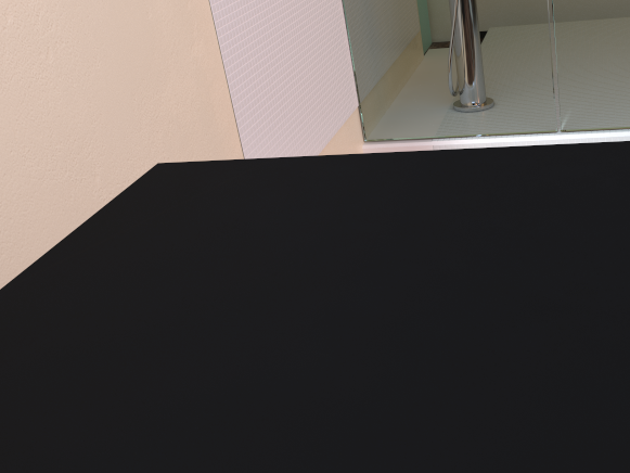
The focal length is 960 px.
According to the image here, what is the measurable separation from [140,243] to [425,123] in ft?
7.90

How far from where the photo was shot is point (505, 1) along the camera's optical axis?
118 inches

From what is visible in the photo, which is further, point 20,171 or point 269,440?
point 20,171

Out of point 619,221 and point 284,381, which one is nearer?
point 284,381

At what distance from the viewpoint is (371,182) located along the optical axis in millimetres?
998

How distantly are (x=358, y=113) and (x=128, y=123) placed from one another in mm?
1618

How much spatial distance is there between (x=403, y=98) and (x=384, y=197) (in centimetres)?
232

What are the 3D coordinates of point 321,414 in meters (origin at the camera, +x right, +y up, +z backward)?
(0.00, -0.11, -0.61)

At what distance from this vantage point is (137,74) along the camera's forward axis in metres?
1.80

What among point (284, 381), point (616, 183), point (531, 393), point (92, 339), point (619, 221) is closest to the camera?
point (531, 393)

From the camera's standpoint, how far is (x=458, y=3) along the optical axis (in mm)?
3033

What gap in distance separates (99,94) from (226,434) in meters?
1.16

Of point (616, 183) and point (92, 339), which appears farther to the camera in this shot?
point (616, 183)

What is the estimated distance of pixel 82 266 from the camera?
900mm

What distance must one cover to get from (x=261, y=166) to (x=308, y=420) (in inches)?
20.9

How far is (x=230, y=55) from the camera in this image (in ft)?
7.28

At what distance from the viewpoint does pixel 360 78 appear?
10.6 feet

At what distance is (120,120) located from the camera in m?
1.73

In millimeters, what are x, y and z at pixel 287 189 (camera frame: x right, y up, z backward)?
(-28, 50, -1017)

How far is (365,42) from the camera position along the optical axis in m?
3.17

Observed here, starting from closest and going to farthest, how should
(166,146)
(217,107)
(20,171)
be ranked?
(20,171) < (166,146) < (217,107)

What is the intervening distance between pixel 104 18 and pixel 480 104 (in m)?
1.73

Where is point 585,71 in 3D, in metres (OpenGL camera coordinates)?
(0.87, 0.53, -3.02)
